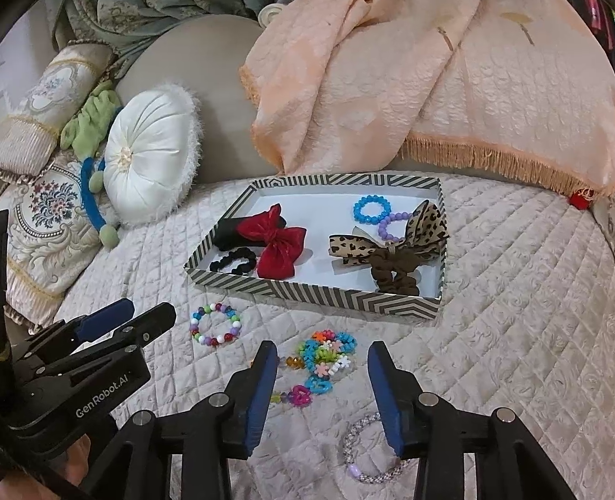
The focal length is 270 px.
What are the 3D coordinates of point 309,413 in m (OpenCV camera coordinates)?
(0.001, 0.141, 0.199)

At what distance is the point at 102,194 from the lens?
64.4cm

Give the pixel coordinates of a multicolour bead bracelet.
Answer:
(216, 325)

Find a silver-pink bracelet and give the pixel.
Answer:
(369, 450)

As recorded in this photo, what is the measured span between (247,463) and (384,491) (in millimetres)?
120

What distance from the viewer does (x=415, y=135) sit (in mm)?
407

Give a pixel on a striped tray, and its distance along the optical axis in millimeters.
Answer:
(311, 297), 281 millimeters

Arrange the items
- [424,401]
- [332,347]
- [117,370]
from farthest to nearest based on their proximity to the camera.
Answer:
[332,347] → [117,370] → [424,401]

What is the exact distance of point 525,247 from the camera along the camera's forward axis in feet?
0.886

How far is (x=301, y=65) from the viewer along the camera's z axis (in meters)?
0.414

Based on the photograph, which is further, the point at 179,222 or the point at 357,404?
the point at 179,222

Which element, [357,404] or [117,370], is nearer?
[117,370]

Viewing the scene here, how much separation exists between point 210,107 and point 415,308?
0.641 meters

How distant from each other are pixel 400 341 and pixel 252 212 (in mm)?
343

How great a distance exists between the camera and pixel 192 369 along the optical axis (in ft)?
0.859

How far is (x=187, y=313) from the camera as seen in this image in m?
0.333

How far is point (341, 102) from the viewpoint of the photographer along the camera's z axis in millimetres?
438

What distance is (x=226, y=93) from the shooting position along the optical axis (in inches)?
21.41

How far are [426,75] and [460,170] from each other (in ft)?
0.606

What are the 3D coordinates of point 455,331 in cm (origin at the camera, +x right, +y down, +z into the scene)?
(14.6, 7.7, 22.4)
